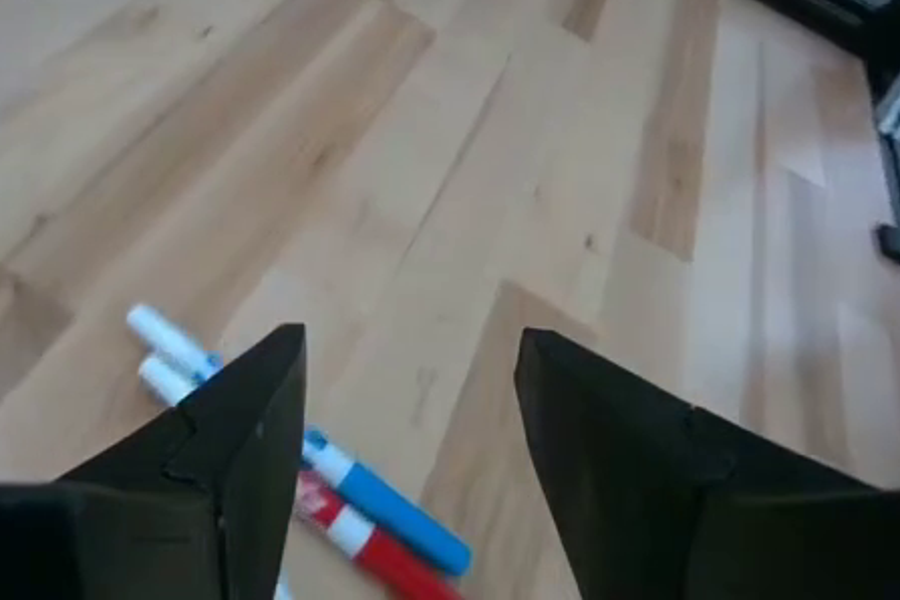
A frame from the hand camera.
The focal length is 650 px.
<question>Is the red marker at [399, 566] positioned less than 5cm from the arm's fingertips?
a) No b) Yes</question>
<answer>a</answer>
